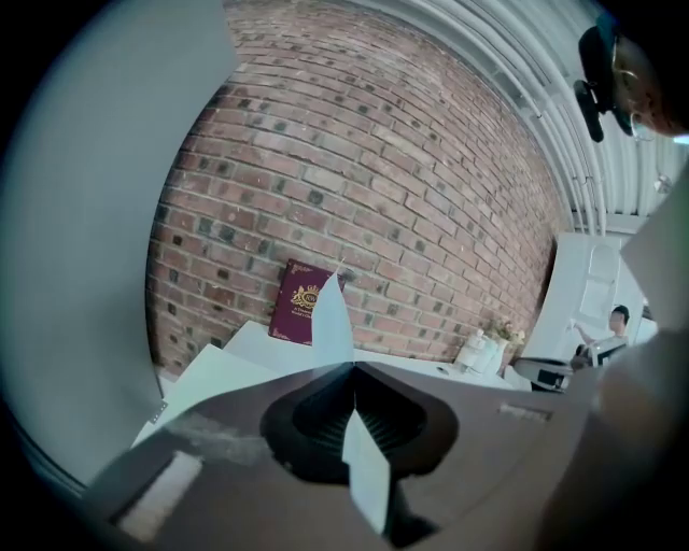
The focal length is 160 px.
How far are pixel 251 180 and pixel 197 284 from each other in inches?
13.46

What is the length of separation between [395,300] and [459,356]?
0.417 m

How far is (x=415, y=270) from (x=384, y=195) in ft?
0.851

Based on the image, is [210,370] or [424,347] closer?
[210,370]

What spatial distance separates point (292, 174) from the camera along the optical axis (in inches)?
15.12

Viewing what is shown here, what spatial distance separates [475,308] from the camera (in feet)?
2.059

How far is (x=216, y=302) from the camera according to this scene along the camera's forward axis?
16.00 inches

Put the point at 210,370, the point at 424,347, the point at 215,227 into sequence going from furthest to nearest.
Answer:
the point at 424,347 → the point at 215,227 → the point at 210,370

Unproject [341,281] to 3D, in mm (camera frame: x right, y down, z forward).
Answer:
(-17, 7, 423)

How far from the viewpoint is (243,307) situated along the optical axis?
1.401 ft

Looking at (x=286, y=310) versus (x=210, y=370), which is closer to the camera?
(x=210, y=370)

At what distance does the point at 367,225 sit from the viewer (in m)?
0.457

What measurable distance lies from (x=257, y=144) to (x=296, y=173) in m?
0.150

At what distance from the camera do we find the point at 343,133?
1.257 ft

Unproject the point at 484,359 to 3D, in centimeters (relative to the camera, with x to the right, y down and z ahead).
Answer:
(59.6, 35.4, 54.0)

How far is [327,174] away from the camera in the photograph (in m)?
0.403

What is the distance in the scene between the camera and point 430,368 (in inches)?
21.38
